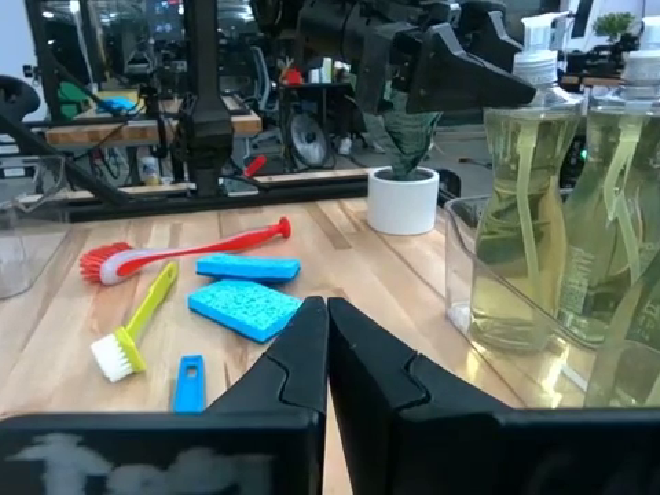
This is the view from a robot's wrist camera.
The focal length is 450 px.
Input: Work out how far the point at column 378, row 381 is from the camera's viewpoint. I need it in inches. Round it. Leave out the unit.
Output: 3
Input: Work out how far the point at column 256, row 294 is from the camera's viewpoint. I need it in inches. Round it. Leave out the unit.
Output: 17
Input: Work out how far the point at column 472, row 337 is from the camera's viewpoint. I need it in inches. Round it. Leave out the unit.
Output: 16
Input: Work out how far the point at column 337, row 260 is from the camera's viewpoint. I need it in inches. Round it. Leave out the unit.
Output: 22
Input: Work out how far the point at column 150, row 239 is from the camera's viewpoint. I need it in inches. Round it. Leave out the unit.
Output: 24
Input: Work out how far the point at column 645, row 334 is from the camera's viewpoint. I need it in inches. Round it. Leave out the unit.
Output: 10
